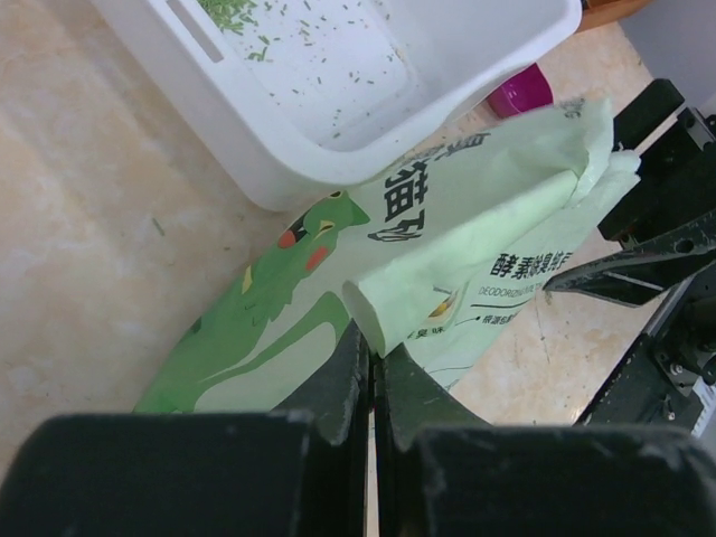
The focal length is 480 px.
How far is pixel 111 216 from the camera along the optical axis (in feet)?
1.12

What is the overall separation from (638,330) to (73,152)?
576 millimetres

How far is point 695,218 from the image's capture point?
26.7cm

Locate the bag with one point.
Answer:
[418,241]

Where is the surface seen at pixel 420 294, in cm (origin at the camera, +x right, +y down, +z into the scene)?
(1.6, 0.7, 12.2)

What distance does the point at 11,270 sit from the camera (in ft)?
1.02

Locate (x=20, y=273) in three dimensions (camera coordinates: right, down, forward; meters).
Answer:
(-0.214, 0.003, 0.312)

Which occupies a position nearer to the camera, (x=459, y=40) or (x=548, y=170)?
(x=548, y=170)

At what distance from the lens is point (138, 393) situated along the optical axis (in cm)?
32.3

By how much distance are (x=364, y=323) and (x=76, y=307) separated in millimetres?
275

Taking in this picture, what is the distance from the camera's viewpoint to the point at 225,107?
23.8 cm

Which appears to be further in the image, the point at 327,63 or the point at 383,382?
the point at 327,63

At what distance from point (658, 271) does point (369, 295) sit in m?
0.26

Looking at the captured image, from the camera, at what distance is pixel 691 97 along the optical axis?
0.72m

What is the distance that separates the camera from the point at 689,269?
0.946 ft

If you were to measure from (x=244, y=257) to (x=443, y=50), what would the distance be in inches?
11.39

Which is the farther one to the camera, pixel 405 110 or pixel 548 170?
pixel 405 110

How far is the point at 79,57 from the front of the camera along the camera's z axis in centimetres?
35.7
